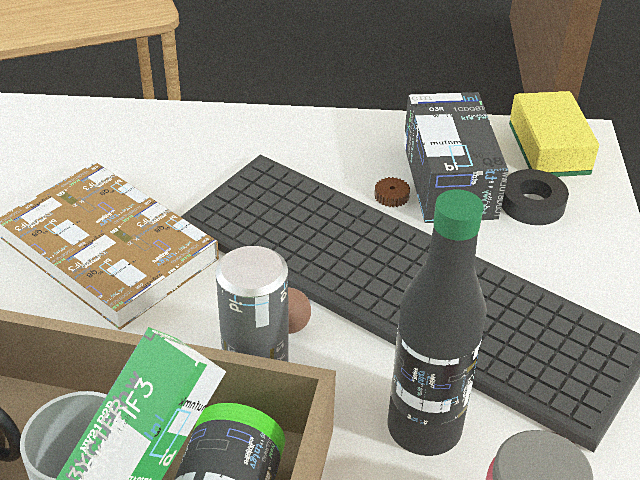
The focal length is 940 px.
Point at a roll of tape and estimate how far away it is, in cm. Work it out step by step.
Position in the image: (534, 207)
Edge pixels: (504, 191), (566, 203)
Size in pixels = √((566 − 504)² + (203 − 191)²) = 63 px
True size ≈ 6.1 cm
Distance = focal length × true size / size in pixels = 940 × 6.1 / 63 = 91.0 cm
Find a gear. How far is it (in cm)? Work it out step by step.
Position in the image: (392, 192)
Edge pixels: (374, 192), (409, 192)
Size in pixels = 409 − 374 = 35 px
True size ≈ 3.5 cm
Distance = focal length × true size / size in pixels = 940 × 3.5 / 35 = 94.0 cm
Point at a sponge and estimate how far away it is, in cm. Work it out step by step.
Position in the image: (553, 133)
Edge pixels: (515, 136), (592, 132)
Size in pixels = √((592 − 515)² + (136 − 132)²) = 77 px
True size ≈ 8.2 cm
Distance = focal length × true size / size in pixels = 940 × 8.2 / 77 = 100.1 cm
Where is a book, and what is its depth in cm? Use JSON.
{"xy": [108, 243], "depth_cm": 86.2}
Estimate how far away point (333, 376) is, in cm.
68.9
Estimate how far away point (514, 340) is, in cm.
79.4
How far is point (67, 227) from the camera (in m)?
0.877
